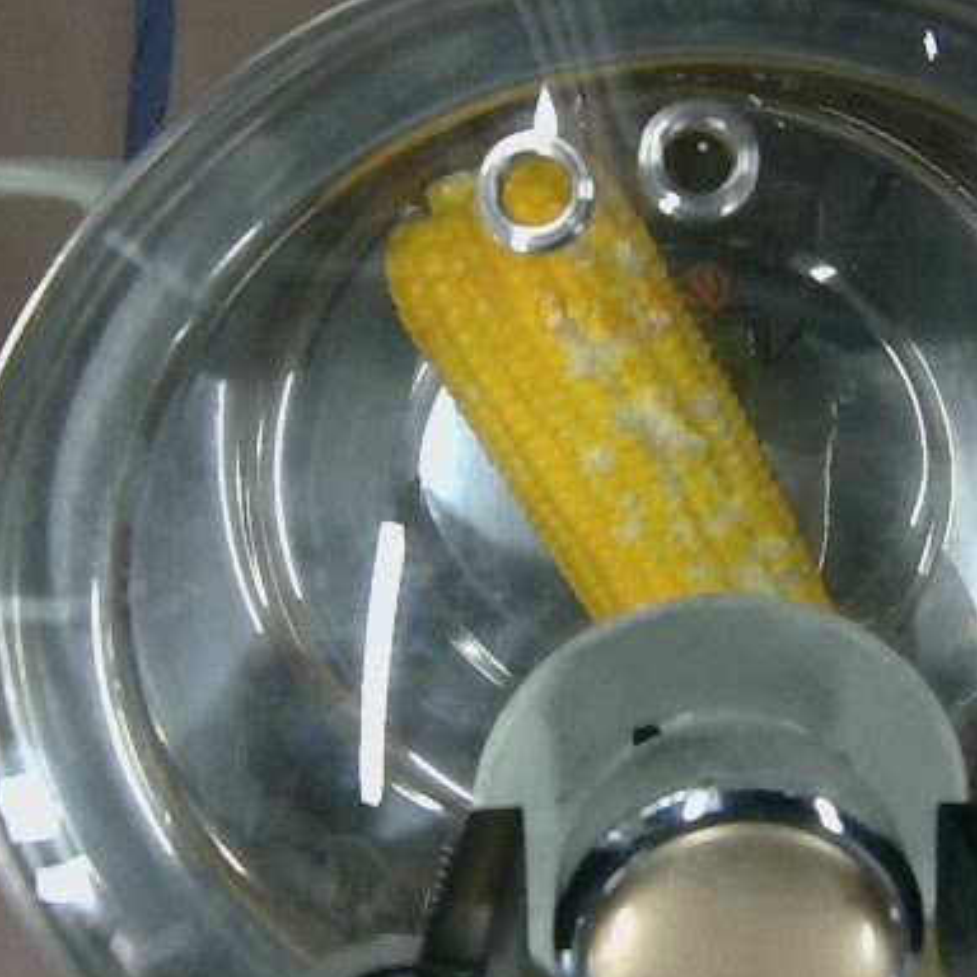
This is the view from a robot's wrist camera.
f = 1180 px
| the corn near (576, 365) in-plane TCP correction | left 0.025 m; up 0.067 m |
| the corn near (576, 365) depth (from camera) | 0.225 m |
